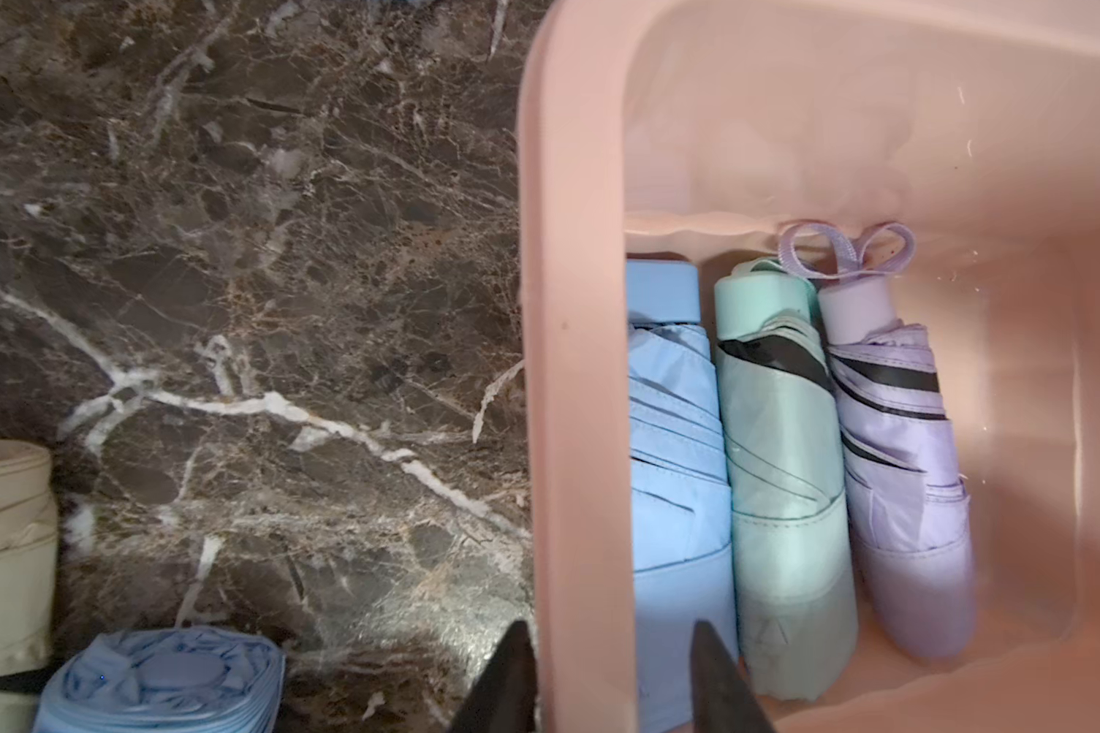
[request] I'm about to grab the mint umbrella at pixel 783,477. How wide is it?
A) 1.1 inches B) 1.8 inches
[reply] B)
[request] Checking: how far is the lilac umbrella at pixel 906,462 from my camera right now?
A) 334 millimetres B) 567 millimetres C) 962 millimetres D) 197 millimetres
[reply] D)
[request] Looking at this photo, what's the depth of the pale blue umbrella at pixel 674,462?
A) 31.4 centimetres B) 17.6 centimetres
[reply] B)
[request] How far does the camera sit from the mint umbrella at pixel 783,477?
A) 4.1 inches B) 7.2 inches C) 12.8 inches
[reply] B)
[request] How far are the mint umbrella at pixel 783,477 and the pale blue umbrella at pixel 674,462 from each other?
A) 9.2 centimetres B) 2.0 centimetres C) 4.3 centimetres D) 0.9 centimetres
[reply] C)
